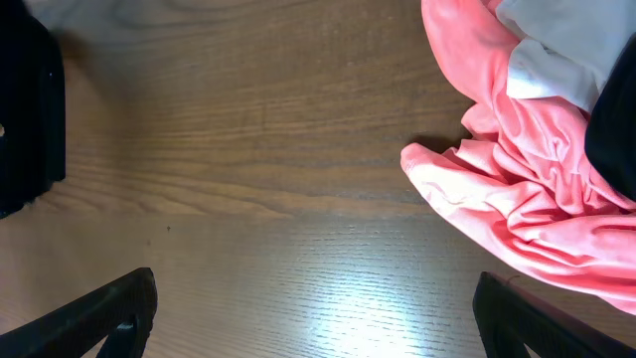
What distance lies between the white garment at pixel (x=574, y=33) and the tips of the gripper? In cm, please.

approx 20.5 cm

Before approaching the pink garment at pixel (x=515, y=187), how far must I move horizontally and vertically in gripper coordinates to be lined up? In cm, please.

right: 12.8 cm, then down: 2.0 cm

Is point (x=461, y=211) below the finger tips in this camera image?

no

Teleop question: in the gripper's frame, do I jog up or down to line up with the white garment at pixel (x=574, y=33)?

up

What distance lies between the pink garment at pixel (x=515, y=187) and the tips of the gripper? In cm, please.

approx 17.3 cm

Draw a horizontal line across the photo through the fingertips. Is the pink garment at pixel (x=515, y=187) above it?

yes

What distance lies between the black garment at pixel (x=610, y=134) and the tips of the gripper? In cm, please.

approx 18.3 cm

